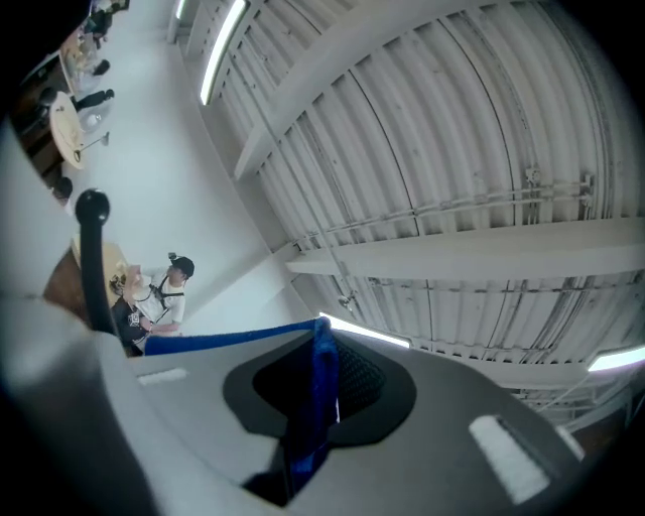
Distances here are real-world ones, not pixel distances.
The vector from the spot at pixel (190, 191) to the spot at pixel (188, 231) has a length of 1.8 feet.
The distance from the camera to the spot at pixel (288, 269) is 8.0 feet.
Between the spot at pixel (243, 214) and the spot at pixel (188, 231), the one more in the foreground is the spot at pixel (188, 231).
